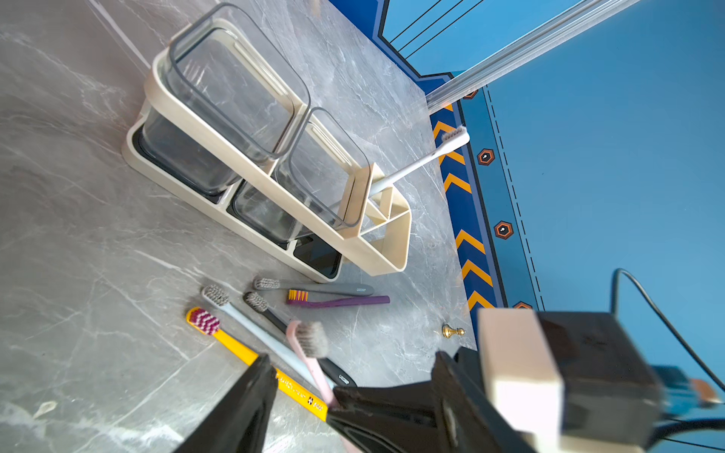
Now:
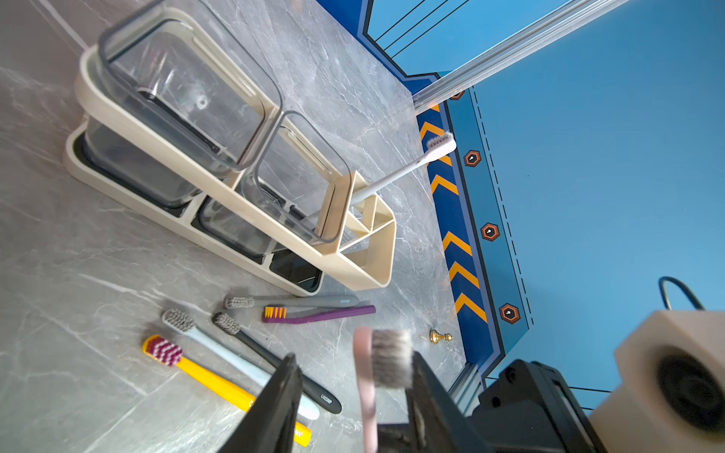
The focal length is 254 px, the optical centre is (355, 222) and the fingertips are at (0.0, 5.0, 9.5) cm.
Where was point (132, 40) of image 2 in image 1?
[191, 45]
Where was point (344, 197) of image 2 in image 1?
[364, 186]
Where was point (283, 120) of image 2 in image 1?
[311, 116]
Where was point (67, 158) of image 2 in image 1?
[126, 149]
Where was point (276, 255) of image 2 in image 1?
[299, 241]
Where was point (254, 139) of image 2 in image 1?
[285, 132]
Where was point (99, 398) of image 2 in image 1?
[152, 358]
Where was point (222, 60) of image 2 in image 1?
[259, 62]
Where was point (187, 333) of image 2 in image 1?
[223, 308]
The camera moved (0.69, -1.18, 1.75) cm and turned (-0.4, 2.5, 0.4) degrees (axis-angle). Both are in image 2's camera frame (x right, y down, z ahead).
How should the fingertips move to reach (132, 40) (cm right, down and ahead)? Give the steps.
Match in image 1: (191, 45)
Lens distortion: small
Corrected for the turn = (191, 45) rotated by (0.4, -2.5, -0.4) degrees = (173, 38)
Parallax in x = 173 - 132 = 41 px
Pixels from centre = 173 - 355 = -182 px
Depth = (focal length × move right - pixels from centre × move ahead) / parallax = (254 × 0.69 - (-182) × 1.75) / 41 = (175.26 - (-318.5)) / 41 = 493.76 / 41 = 12.0 cm
Right of the camera ≈ -10.5 cm
Down from the camera ≈ -8.1 cm
Offset = (right, down, depth) - fingertips = (-10.5, -8.1, 12.0) - (0.0, 5.0, 9.5) = (-10.5, -13.1, 2.5) cm
Is that point where the fingertips would close? no
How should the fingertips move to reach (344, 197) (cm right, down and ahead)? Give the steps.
Match in image 1: (364, 186)
Lens distortion: small, but non-square pixels can throw off triangulation
Depth ≈ 21.3 cm
Right of the camera ≈ -0.8 cm
Down from the camera ≈ -2.0 cm
Offset = (right, down, depth) - fingertips = (-0.8, -2.0, 21.3) - (0.0, 5.0, 9.5) = (-0.8, -7.0, 11.8) cm
Is that point where the fingertips would close? no
